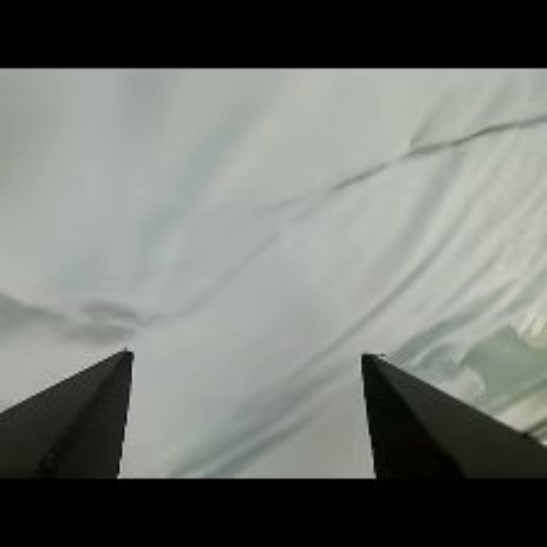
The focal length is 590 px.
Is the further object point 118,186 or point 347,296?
point 347,296

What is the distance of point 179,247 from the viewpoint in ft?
0.88

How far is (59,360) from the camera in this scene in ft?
0.87

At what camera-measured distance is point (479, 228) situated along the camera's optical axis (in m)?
0.37

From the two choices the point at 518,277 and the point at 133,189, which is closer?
the point at 133,189

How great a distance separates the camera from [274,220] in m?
0.29

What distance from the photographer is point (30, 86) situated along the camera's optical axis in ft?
0.68

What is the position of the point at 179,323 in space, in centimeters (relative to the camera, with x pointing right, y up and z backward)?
(-3.7, -2.0, -28.7)

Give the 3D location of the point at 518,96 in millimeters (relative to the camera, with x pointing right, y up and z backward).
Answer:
(149, 106, -332)

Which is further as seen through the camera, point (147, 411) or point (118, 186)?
point (147, 411)

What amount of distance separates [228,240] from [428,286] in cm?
15.4

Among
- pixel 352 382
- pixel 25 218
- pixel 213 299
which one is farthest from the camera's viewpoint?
pixel 352 382

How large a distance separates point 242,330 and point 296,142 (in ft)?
0.33

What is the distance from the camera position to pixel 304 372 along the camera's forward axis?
0.35 metres

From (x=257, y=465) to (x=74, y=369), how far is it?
15.0 centimetres

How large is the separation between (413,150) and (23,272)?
20.4cm

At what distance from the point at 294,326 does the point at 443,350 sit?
139 millimetres

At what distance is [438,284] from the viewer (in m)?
0.37

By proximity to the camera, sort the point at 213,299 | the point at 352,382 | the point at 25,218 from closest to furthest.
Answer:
1. the point at 25,218
2. the point at 213,299
3. the point at 352,382

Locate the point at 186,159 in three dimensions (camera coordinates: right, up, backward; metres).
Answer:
(-0.029, 0.052, -0.250)

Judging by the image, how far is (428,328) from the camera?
38.9 cm

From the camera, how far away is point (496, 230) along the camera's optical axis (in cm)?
37.8

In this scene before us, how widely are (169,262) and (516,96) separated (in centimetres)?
21.9
